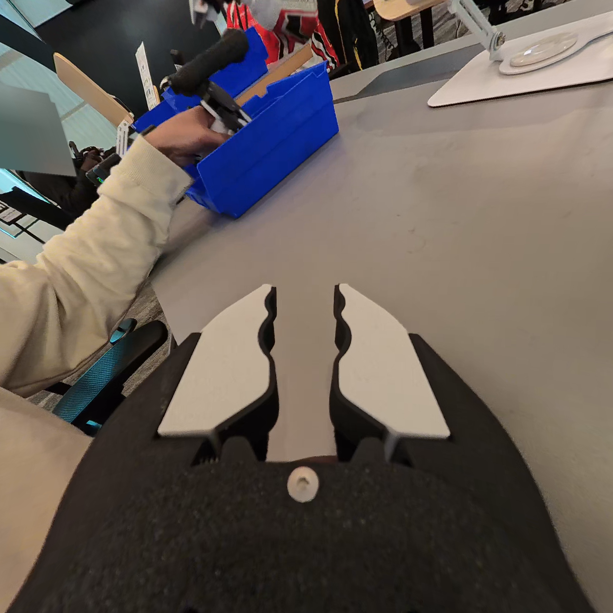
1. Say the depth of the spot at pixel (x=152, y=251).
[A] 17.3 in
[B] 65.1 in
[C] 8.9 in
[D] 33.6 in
A
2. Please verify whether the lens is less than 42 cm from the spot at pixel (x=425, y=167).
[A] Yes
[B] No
A
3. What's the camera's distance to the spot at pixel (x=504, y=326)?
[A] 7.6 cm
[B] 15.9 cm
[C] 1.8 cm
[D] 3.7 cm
B
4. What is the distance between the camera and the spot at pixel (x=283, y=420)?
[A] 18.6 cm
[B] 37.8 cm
A
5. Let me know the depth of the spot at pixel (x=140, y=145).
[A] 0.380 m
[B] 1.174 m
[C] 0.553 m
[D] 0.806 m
A
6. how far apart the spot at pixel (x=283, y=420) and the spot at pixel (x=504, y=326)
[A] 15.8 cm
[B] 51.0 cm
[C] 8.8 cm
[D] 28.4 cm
A
